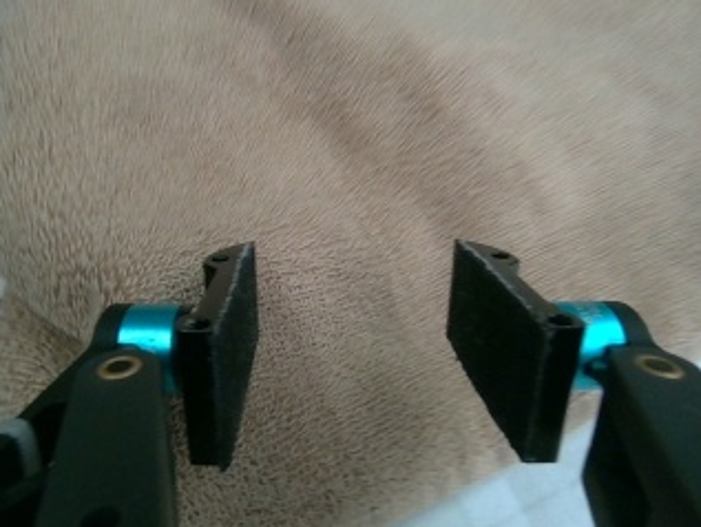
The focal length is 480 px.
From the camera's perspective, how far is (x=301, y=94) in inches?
6.29

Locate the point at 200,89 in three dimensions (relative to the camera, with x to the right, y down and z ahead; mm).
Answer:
(-46, -53, 144)

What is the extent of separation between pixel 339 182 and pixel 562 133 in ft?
0.282

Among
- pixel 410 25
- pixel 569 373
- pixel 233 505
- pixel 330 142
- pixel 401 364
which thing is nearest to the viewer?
pixel 569 373

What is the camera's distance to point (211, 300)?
0.250 feet

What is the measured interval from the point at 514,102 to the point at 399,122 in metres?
0.045

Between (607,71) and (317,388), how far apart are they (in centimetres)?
16.8

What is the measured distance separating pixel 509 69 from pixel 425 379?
0.127 meters

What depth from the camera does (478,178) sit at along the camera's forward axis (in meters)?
0.161

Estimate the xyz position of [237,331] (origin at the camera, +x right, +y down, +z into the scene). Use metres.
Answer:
(-0.019, 0.012, 0.081)

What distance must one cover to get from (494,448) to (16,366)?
4.53 inches

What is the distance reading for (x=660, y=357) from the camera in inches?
2.88

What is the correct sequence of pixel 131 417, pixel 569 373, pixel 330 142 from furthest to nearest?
pixel 330 142
pixel 569 373
pixel 131 417

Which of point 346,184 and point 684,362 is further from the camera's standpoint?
point 346,184

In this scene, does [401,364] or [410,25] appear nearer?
[401,364]

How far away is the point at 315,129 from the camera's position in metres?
0.155

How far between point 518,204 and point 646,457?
0.364ft

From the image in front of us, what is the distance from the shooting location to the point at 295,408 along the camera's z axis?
12.2 cm

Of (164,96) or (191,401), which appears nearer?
(191,401)

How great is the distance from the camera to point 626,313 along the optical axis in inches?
3.27

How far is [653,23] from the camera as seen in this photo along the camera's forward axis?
21.1 centimetres

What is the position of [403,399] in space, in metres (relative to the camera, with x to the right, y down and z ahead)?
(0.014, 0.036, 0.129)

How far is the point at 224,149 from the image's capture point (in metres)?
0.131
